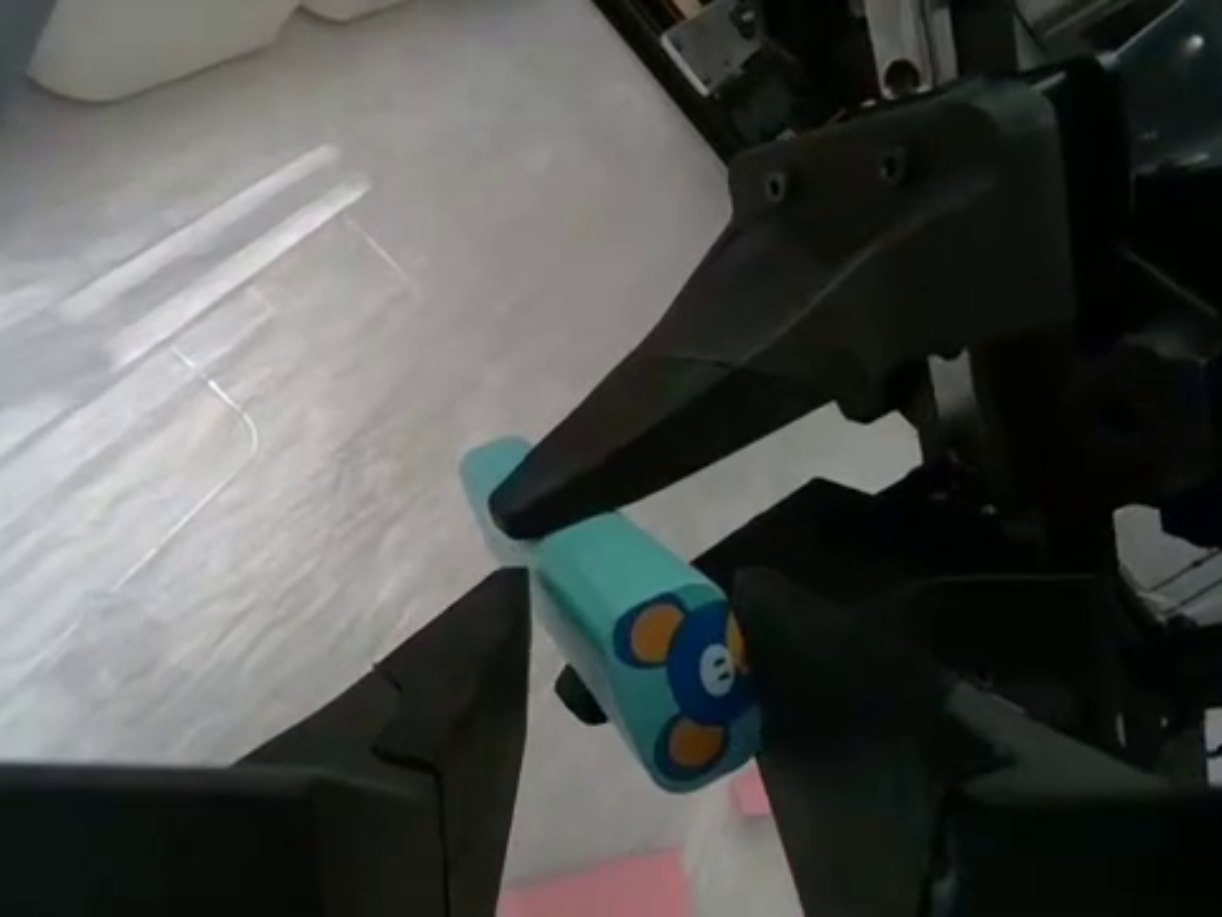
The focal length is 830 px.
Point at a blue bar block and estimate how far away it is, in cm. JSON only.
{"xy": [630, 610], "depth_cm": 9.7}
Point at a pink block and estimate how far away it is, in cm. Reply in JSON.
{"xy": [742, 798], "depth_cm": 34.3}
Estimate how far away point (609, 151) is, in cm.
49.1
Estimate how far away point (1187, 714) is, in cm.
14.7
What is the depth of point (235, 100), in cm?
32.2
